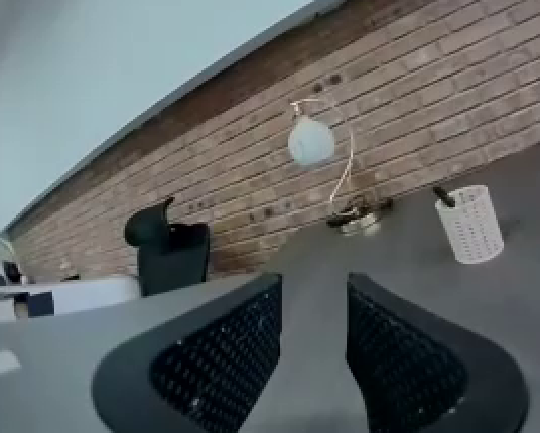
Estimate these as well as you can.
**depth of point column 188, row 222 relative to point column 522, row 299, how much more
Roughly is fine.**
1191 mm

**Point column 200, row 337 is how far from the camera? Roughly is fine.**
82 mm

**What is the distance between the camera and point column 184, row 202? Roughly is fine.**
1460 mm

